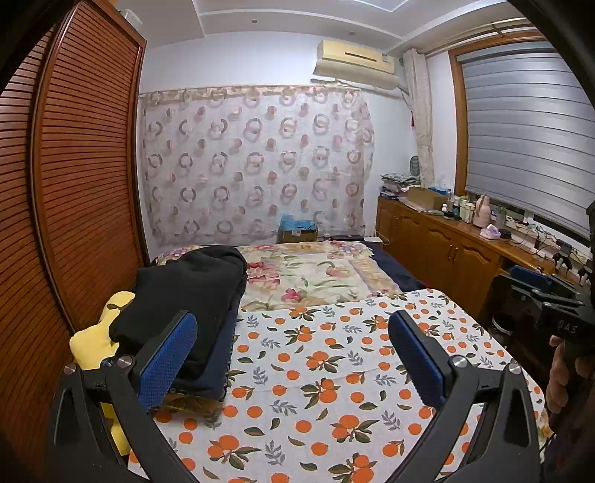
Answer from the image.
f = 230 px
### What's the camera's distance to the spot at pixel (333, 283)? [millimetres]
approximately 1059 millimetres

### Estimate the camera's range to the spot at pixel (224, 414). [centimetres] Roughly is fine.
approximately 24 centimetres

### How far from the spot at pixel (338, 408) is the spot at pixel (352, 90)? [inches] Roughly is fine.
approximately 93 inches

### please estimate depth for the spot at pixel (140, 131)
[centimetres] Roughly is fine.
approximately 157 centimetres

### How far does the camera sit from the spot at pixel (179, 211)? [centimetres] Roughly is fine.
approximately 192 centimetres

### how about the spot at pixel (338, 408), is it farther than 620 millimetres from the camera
nope

